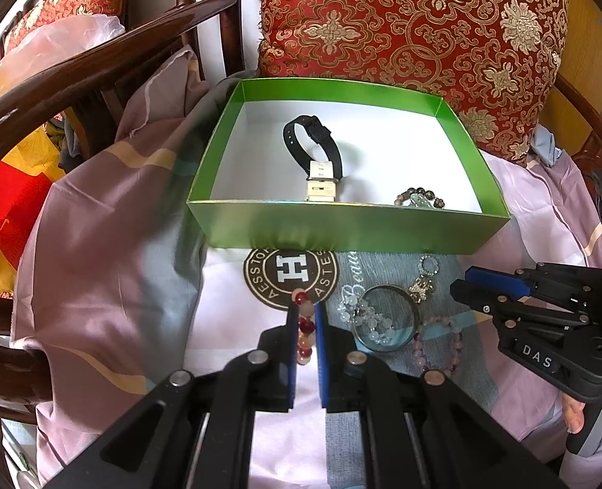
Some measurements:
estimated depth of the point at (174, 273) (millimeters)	198
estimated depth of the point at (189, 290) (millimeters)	204
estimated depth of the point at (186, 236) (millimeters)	214
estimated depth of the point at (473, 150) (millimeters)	221
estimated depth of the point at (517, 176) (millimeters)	292
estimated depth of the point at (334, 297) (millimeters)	213
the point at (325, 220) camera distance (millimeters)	190
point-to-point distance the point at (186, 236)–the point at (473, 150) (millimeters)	315
